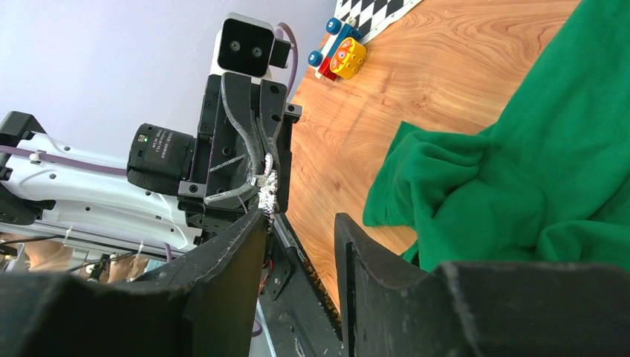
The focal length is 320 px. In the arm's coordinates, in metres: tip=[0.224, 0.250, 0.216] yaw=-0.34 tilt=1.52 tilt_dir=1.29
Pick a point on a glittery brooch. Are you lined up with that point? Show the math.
Glittery brooch: pixel (267, 190)
Going straight down, the gripper lands at: (431, 261)
Offset right in the image ≈ -0.002 m
Offset up in the image ≈ 0.009 m
Image right, in the arm's axes = (cos(yaw), sin(yaw)) = (cos(-0.34), sin(-0.34)) = (0.943, -0.333)
Image up, in the arm's axes = (-sin(yaw), cos(yaw)) = (0.333, 0.943)
Move = offset right × image right + offset up × image up = -0.002 × (0.943, -0.333) + 0.009 × (0.333, 0.943) = (0.001, 0.009) m
New position = tip + move = (0.224, 0.250) + (0.001, 0.009) = (0.225, 0.259) m
Length of the move = √(0.001² + 0.009²) = 0.009 m
Lined up (within 0.02 m)? 0.009 < 0.02, so yes
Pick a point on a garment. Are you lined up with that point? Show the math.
Garment: pixel (521, 163)
Going straight down, the gripper lands at: (431, 261)
Offset right in the image ≈ 0.046 m
Offset up in the image ≈ 0.088 m
Image right, in the arm's axes = (cos(yaw), sin(yaw)) = (cos(-0.34), sin(-0.34)) = (0.943, -0.333)
Image up, in the arm's axes = (-sin(yaw), cos(yaw)) = (0.333, 0.943)
Move = offset right × image right + offset up × image up = 0.046 × (0.943, -0.333) + 0.088 × (0.333, 0.943) = (0.073, 0.068) m
New position = tip + move = (0.224, 0.250) + (0.073, 0.068) = (0.297, 0.318) m
Length of the move = √(0.073² + 0.068²) = 0.100 m
Lined up (within 0.02 m)? 0.100 ≥ 0.02, so no
